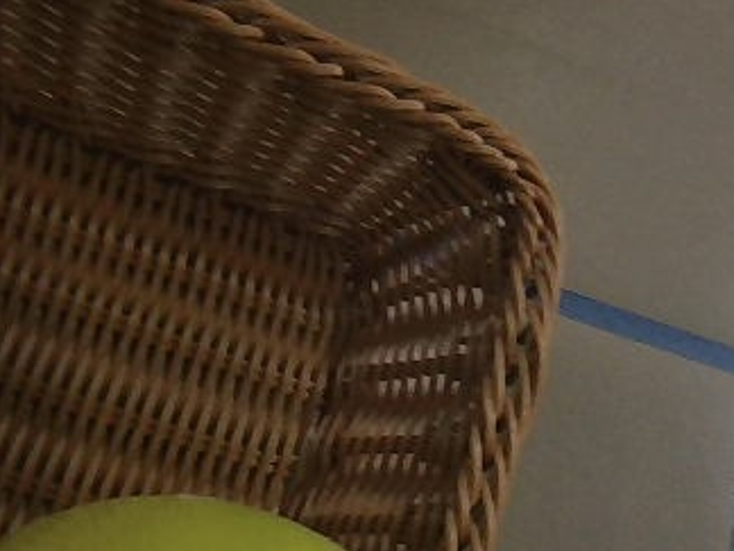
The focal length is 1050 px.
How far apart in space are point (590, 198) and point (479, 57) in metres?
0.07

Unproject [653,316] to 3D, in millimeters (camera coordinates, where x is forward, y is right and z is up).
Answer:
(391, 107, -15)

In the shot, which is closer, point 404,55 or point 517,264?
point 517,264

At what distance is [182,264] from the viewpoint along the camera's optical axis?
1.028 ft

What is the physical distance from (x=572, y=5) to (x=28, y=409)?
0.818 ft

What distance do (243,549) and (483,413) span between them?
13.3cm

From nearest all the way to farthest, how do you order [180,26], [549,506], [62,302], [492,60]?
[180,26], [62,302], [549,506], [492,60]

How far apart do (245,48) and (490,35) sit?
0.14 metres

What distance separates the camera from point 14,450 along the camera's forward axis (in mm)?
285

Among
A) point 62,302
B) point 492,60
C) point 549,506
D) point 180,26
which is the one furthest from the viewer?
point 492,60

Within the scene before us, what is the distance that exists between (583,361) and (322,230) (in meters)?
0.11

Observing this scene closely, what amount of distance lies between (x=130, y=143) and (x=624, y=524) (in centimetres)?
21.1

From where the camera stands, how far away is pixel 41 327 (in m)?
0.30

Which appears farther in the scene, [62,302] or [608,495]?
[608,495]

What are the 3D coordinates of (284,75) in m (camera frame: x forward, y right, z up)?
(0.282, -0.022, 0.053)

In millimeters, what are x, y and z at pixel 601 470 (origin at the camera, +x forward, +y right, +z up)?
(368, 83, -69)

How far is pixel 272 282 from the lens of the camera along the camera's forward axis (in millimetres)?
323

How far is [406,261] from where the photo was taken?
12.36 inches

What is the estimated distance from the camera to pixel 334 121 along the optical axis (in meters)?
0.29

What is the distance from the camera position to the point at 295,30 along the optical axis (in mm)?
278

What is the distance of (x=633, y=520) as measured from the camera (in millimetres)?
368

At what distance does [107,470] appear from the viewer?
29.3cm

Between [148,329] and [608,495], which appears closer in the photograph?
[148,329]
